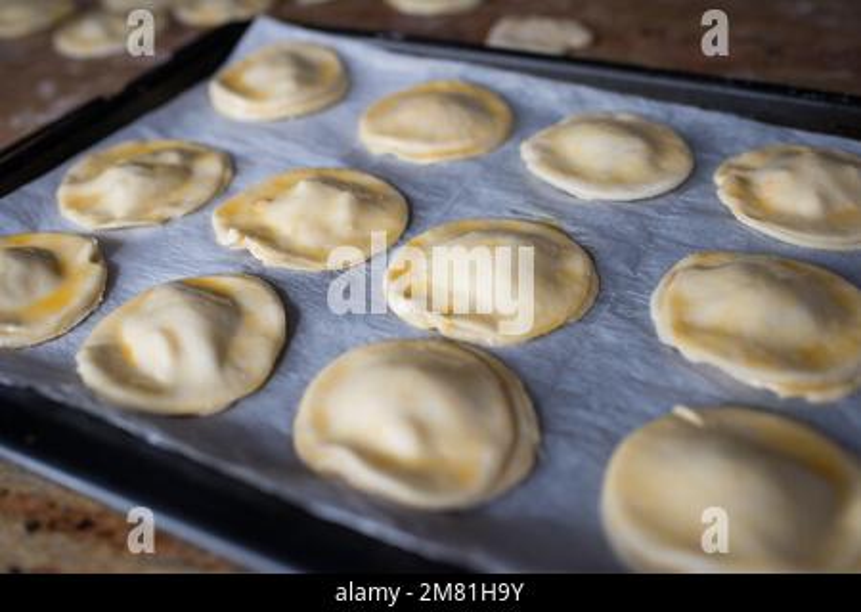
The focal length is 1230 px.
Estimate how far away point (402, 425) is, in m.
0.419
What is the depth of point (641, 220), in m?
0.511
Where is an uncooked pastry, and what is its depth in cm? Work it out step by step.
Pixel: (419, 423)
Endpoints: (297, 414), (538, 435)
Size in pixels = √((538 - 297)² + (435 - 414)²) = 242 px
Real size ≈ 8.3 cm
Distance = focal length × real size / size in pixels = 1230 × 8.3 / 242 = 42.2 cm
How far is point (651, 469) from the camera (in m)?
0.404
